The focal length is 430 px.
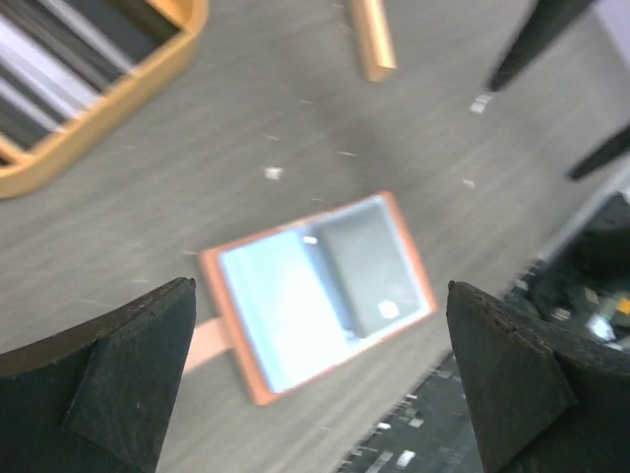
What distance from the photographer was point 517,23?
0.46 meters

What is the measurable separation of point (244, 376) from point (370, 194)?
6.50 inches

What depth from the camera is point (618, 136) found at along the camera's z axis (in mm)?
167

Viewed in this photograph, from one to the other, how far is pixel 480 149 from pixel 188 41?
0.27 metres

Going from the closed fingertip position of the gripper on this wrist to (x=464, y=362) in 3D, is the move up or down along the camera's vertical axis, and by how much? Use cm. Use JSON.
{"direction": "down", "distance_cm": 1.9}

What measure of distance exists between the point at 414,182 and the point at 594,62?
1.104 feet

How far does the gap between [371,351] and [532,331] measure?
0.736 ft

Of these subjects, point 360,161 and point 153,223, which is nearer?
point 153,223

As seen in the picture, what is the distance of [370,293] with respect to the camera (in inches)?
11.89

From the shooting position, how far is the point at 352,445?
0.945 feet

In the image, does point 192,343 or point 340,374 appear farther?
point 340,374

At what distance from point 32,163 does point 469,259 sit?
31.6 centimetres

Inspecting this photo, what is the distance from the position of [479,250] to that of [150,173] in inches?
10.73

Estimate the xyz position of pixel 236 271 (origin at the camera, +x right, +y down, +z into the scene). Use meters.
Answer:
(-0.049, 0.022, 0.272)

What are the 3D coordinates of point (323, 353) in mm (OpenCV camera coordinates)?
(6, 78, 283)

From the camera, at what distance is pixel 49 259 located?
9.61 inches

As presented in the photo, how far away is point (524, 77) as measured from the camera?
44.4 cm

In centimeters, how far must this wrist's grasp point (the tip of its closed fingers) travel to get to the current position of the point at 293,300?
13.6

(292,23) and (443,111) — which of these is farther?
(443,111)

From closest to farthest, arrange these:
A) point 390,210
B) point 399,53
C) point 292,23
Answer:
1. point 390,210
2. point 292,23
3. point 399,53

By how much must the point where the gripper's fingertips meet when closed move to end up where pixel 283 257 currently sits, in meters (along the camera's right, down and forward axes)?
(-0.023, -0.005, 0.137)

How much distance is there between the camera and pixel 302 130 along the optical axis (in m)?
0.33

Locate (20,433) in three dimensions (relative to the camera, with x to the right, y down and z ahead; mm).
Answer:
(-45, 30, 65)

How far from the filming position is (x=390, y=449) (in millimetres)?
298

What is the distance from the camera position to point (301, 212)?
1.019 ft

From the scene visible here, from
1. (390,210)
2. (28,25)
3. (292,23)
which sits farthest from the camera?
(292,23)

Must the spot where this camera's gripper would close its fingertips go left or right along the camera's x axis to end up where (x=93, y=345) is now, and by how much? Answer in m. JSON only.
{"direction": "left", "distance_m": 0.048}
